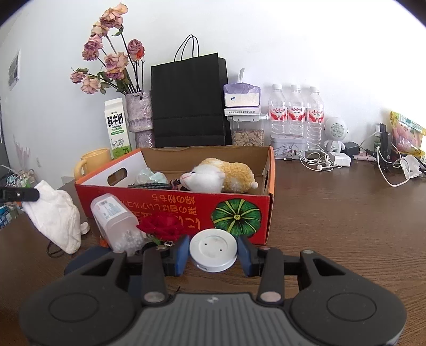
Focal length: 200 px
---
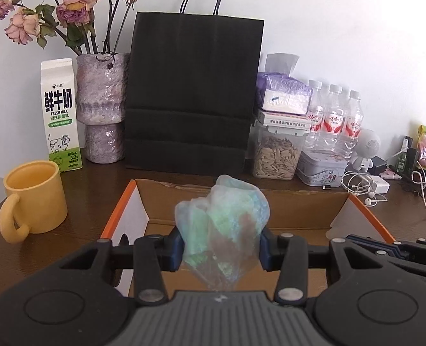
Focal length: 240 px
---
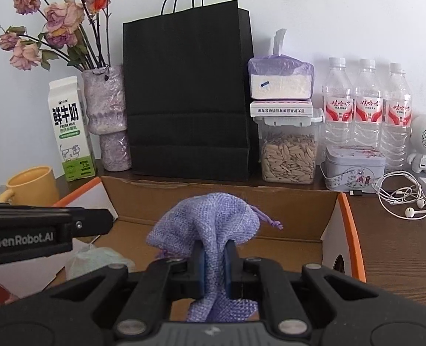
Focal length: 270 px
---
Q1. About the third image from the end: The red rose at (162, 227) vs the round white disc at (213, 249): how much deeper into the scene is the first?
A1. roughly 8.4 cm

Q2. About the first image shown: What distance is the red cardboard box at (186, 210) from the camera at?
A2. roughly 24.0 cm

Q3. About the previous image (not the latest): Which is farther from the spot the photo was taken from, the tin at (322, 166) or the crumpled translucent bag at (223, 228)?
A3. the tin

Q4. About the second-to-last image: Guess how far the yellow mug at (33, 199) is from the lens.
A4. roughly 24.8 cm

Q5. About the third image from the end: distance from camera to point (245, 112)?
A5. roughly 50.4 cm

